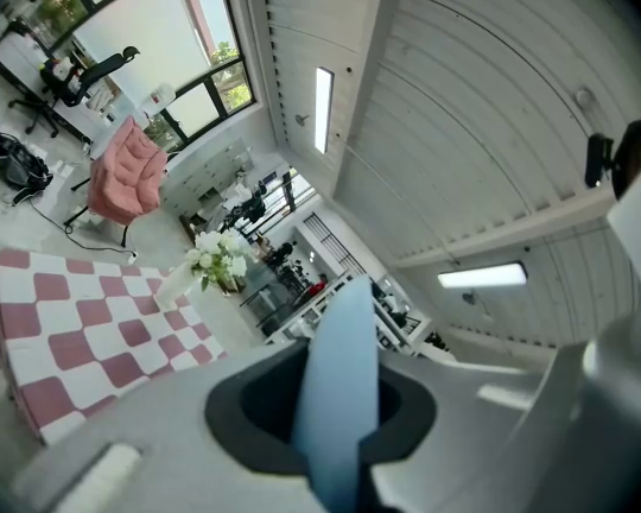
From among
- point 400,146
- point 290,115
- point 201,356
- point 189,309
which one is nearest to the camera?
point 201,356

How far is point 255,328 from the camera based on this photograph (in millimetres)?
2688

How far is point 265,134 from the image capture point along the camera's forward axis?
10.434 ft

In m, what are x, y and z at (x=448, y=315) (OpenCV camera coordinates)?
(2.615, 1.205, 3.187)

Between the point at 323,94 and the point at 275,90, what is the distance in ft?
5.76

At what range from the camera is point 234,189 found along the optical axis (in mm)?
2904

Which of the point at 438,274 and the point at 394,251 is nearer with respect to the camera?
the point at 438,274

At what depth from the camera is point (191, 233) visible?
105.75 inches

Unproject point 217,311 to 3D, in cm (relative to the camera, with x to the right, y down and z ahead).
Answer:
(-132.0, 72.5, 206.1)

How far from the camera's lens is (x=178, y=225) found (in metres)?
2.54

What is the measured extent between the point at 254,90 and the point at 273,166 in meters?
1.92

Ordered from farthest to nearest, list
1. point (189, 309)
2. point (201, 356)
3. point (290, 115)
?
point (290, 115)
point (189, 309)
point (201, 356)

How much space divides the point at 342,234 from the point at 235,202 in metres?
2.62

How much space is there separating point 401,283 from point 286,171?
4093 millimetres

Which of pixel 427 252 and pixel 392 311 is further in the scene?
pixel 392 311

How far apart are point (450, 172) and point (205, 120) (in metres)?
3.68

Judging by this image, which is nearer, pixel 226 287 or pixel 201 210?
pixel 226 287

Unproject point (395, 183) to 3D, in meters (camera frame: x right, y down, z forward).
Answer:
(1.022, -0.977, 2.230)

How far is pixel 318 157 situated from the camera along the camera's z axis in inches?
126.49

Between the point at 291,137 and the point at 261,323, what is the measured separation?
12.390 feet

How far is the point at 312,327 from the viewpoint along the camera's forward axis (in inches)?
109.10

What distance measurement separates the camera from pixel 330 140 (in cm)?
259.7

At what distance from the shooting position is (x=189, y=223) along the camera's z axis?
274.0cm
